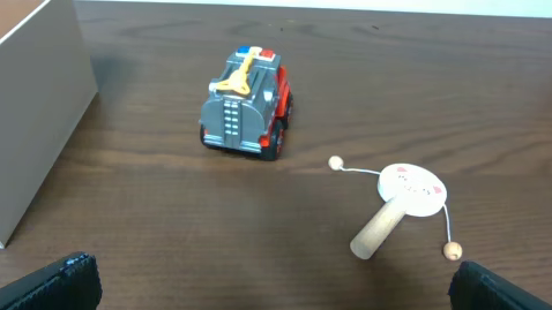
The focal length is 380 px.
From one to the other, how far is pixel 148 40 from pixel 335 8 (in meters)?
0.283

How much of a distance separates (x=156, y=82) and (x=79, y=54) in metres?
0.082

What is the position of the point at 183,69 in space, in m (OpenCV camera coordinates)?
(-0.101, -0.093, 0.405)

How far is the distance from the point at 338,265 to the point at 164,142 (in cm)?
17.5

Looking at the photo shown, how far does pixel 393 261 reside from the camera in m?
0.242

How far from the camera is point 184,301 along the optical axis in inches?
8.41

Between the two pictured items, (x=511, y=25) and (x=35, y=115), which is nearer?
(x=35, y=115)

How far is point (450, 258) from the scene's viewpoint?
24.4 centimetres

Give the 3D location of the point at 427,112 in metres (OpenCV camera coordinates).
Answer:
(0.150, -0.042, 0.371)

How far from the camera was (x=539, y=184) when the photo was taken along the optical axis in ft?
0.998

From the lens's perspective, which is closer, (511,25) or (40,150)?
(40,150)

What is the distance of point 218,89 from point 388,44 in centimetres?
30.7

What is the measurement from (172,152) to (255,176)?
0.240 ft

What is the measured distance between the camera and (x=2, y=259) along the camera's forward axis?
225 mm

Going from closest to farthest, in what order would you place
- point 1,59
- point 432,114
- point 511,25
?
1. point 1,59
2. point 432,114
3. point 511,25

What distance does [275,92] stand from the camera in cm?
28.8

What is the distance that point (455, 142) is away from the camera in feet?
1.111

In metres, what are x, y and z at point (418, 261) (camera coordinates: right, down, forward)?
(0.092, 0.069, 0.244)

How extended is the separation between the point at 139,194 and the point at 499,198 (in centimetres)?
27.2

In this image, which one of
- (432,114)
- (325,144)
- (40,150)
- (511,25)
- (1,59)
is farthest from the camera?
(511,25)

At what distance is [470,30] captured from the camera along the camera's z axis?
1.742ft

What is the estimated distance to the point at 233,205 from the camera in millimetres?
268
